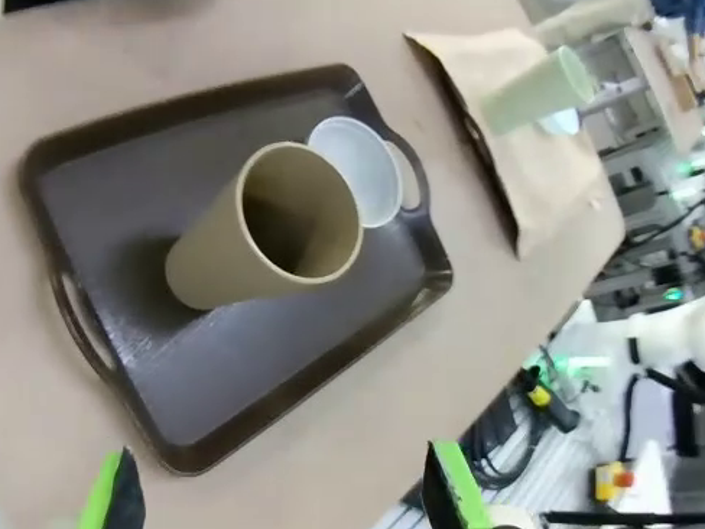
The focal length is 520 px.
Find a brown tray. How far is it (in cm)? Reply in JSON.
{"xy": [114, 187], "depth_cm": 40.0}
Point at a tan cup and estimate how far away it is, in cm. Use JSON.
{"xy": [280, 233], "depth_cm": 38.1}
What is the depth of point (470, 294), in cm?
64.2
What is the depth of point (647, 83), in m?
1.67
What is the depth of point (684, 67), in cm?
213.7
